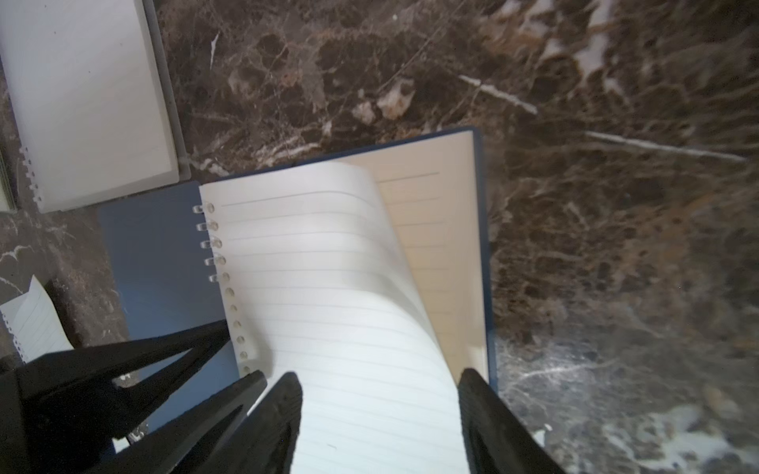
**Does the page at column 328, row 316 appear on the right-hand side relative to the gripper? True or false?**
false

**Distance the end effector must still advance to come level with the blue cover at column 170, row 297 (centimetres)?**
9.6 centimetres

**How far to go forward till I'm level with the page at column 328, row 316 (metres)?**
0.043 metres

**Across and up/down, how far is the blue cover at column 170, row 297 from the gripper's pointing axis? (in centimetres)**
left 15.8 centimetres and down 4.1 centimetres

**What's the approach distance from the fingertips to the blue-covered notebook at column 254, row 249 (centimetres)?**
6.7 centimetres

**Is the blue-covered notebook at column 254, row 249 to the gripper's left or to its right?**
left

